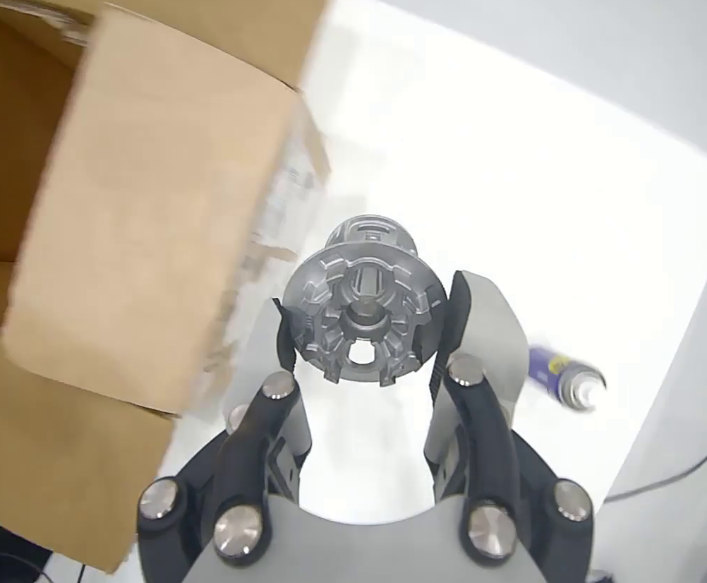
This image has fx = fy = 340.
[request] Checking: how far is pixel 135,417 from the metal hub located at 363,296 (centimeters)?
[reply] 21.0 centimeters
[request] Which one is closer up, the metal hub located at 363,296 or pixel 364,70?
[reply] the metal hub located at 363,296
[request] What's the distance between pixel 694,89 and pixel 17,257 (centimeters)?
[reply] 168.8 centimeters
[request] How far is pixel 189,341 located from pixel 179,358 (centimeters)?
[reply] 1.3 centimeters
